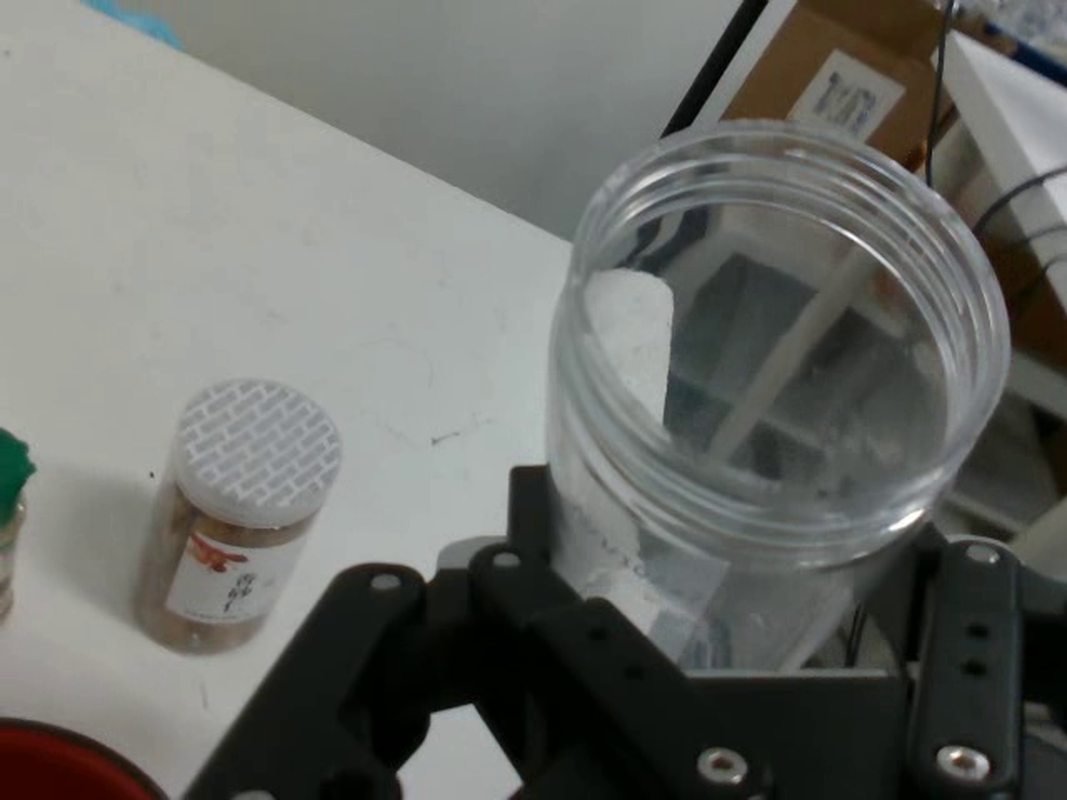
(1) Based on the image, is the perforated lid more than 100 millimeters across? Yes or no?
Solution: No.
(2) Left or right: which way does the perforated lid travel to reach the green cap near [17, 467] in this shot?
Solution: left
